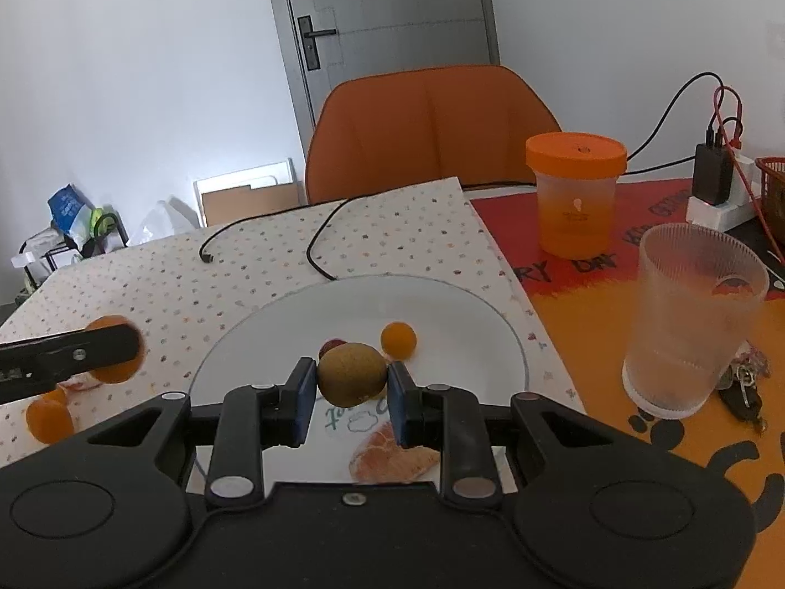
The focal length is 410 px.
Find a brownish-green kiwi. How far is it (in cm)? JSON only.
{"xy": [351, 375], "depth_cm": 12.5}
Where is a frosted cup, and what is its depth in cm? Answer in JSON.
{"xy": [691, 319], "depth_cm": 15.5}
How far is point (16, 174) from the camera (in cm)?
165.9
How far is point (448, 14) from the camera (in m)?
1.423
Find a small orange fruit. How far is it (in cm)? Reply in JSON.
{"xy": [398, 339], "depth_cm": 27.8}
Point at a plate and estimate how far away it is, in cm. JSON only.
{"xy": [453, 303], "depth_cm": 28.4}
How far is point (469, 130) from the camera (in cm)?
71.3
